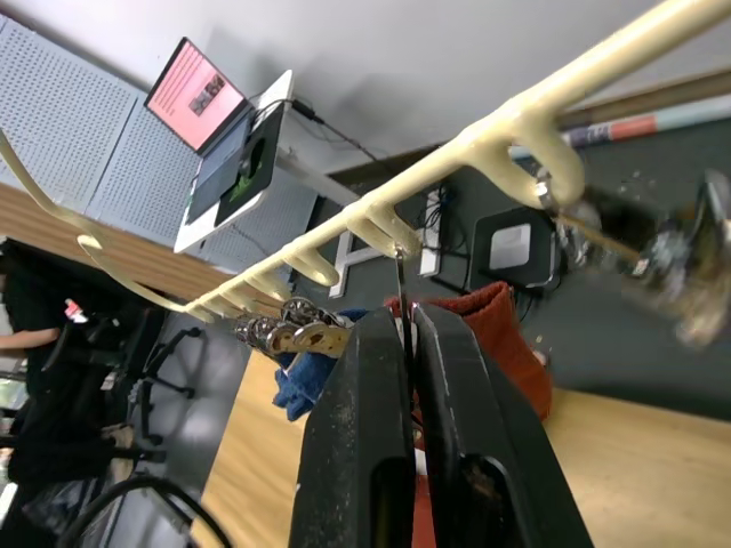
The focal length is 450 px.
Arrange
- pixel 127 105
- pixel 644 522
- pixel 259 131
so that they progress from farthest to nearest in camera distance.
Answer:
pixel 127 105 > pixel 259 131 > pixel 644 522

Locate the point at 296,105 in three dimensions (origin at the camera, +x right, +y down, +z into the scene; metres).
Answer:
(-0.164, -0.386, 1.029)

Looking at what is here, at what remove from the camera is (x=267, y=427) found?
55.5 centimetres

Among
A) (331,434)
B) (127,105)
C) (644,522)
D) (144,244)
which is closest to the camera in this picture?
(331,434)

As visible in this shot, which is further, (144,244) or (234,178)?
(234,178)

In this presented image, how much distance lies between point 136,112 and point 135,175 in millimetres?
209

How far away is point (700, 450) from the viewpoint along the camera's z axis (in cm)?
24.6

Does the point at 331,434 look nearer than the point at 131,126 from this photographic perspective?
Yes

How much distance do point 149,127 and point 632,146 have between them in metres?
1.452

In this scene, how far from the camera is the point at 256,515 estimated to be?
501mm

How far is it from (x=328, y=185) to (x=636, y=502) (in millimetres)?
1039

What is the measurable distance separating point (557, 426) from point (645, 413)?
0.057m

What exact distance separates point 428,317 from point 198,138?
1.368 metres

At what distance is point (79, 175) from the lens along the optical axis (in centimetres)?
139.9

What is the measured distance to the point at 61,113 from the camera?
53.38 inches

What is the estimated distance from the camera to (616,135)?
3.442 ft

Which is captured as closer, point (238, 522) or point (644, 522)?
point (644, 522)

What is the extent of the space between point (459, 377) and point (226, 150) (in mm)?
1230

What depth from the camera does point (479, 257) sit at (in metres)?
1.182

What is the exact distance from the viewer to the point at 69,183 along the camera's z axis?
138.6 cm

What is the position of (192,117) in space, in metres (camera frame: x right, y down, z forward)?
(-0.488, -0.434, 1.237)

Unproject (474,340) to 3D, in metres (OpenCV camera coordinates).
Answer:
(0.019, 0.012, 0.080)

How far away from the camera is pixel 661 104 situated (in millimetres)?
974
